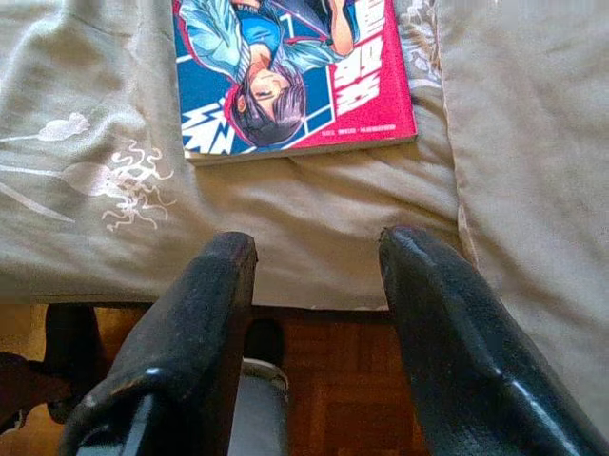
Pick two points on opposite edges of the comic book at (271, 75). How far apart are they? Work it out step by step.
Real size ≈ 14.7 cm
Opposite edges: (178, 83), (403, 65)
Apparent size = √((403 - 178)² + (83 - 65)²) = 226 px
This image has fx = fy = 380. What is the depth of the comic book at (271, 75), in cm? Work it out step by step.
Depth = focal length × real size / apparent size = 380 × 14.7 / 226 = 24.7 cm
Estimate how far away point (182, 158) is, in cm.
25.6
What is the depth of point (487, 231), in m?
0.211
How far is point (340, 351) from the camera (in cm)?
68.9
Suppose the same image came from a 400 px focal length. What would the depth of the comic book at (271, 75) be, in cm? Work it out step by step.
Depth = focal length × real size / apparent size = 400 × 14.7 / 226 = 26.0 cm
